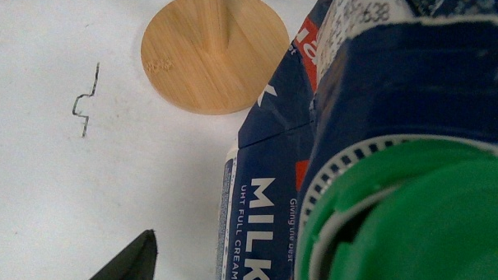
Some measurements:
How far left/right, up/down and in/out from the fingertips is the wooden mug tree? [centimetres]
2.4 centimetres to the left / 2.0 centimetres up / 20.0 centimetres forward

